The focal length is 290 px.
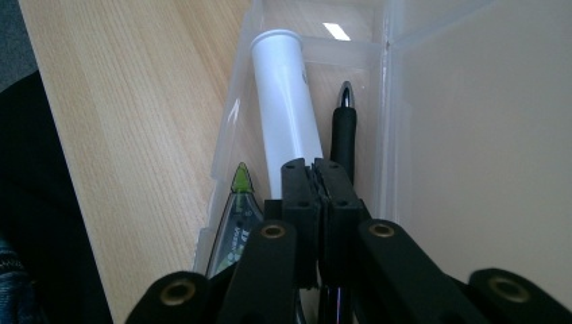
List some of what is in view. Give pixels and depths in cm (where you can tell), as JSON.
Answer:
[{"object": "white tube", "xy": [288, 101]}, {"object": "green-tipped tape dispenser", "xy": [236, 218], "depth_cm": 13.2}, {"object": "black pen", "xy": [344, 131], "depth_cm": 13.9}]

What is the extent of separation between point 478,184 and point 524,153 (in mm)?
30

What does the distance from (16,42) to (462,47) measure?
1.231 m

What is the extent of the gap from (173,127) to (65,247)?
0.118m

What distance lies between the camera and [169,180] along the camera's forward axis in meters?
0.144

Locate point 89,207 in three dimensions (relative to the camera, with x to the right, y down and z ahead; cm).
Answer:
(-9.5, 2.2, 14.1)

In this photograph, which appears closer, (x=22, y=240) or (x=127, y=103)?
(x=127, y=103)

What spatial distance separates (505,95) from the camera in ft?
0.506

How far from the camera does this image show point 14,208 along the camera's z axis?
0.648 ft

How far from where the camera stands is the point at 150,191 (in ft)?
0.468

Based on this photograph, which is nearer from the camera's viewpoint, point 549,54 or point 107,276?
point 107,276

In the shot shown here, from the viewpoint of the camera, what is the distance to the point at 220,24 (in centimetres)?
16.8

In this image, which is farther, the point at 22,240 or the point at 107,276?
the point at 22,240

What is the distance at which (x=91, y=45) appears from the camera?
0.540 feet

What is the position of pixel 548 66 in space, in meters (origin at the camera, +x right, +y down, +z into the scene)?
(0.143, -0.052, 0.159)

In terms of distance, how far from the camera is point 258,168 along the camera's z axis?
145 millimetres

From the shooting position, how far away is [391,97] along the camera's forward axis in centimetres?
15.4

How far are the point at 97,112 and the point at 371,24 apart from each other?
15.8 centimetres
